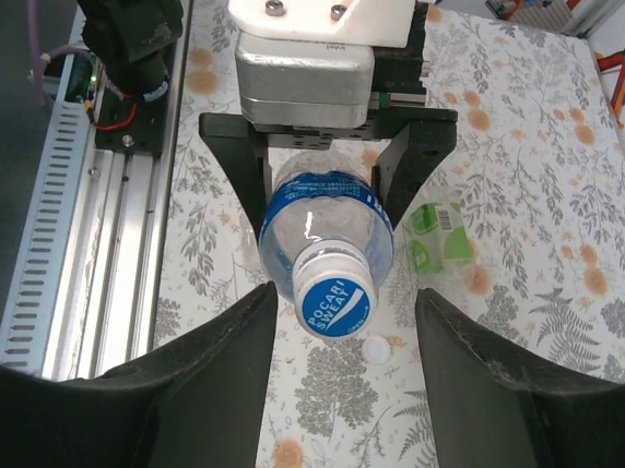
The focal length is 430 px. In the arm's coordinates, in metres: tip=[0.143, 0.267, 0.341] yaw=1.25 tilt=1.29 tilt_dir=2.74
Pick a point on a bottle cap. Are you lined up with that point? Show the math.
Bottle cap: at (376, 347)
Going straight down, the gripper lands at: (345, 297)
Error right in the image ≈ 0.126 m
Error up in the image ≈ 0.040 m (measured in the arm's xy plane; from this camera angle, the point appears below the landing spot)
Image right, in the arm's axes = (cos(yaw), sin(yaw)) = (cos(1.25), sin(1.25)) = (0.315, 0.949)
Image up, in the arm's axes = (-sin(yaw), cos(yaw)) = (-0.949, 0.315)
Move = error right × image right + error up × image up = 0.126 × (0.315, 0.949) + 0.040 × (-0.949, 0.315) = (0.002, 0.132) m
Goal = tip + move = (0.143, 0.267) + (0.002, 0.132) = (0.145, 0.399) m
Length of the move = √(0.002² + 0.132²) = 0.132 m
Lined up (within 0.02 m)? 0.132 ≥ 0.02, so no
